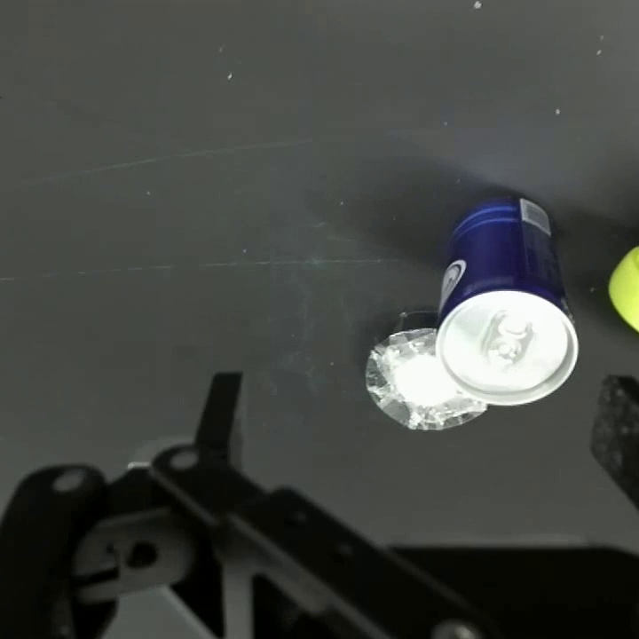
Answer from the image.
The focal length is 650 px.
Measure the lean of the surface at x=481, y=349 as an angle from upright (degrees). 87 deg
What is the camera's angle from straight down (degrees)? 34 deg
